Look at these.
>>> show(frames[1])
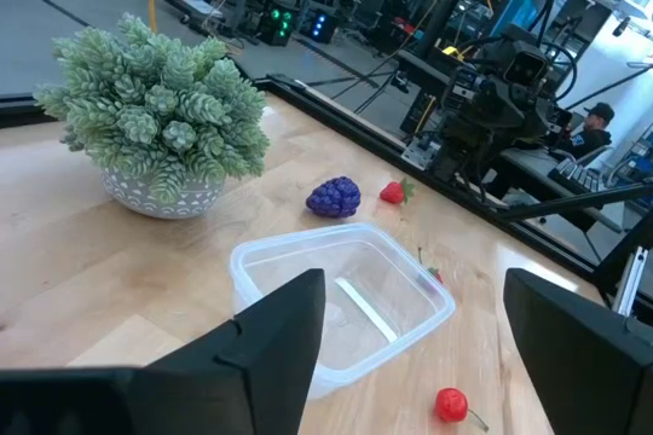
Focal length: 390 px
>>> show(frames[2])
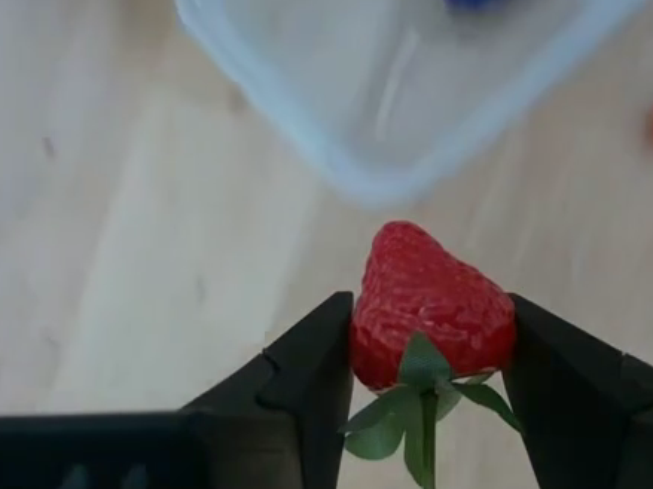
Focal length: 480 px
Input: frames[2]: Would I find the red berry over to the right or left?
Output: right
